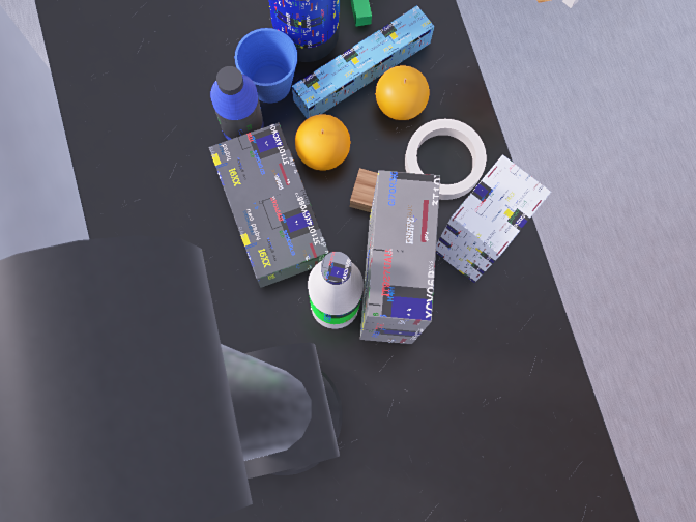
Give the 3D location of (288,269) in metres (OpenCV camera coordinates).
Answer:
(-0.072, 0.011, 0.967)

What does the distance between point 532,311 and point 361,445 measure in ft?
0.885

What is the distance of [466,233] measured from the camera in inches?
34.58

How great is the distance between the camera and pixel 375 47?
1.030 metres

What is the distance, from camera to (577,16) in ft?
6.648

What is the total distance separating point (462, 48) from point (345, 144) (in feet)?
0.748

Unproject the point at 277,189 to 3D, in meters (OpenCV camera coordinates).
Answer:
(-0.086, -0.087, 0.976)

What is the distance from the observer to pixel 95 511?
287 mm

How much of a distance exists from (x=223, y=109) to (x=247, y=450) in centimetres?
54.0

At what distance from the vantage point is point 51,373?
11.70 inches

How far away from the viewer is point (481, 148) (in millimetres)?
1028

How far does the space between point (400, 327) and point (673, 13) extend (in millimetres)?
1556

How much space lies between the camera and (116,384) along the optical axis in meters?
0.299

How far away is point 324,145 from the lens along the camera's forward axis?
98.4cm

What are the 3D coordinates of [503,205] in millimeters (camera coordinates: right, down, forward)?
(168, -60, 872)

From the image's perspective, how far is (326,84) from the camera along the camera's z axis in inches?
40.07

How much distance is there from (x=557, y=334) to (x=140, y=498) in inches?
30.98

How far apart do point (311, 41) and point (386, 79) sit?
0.355 ft
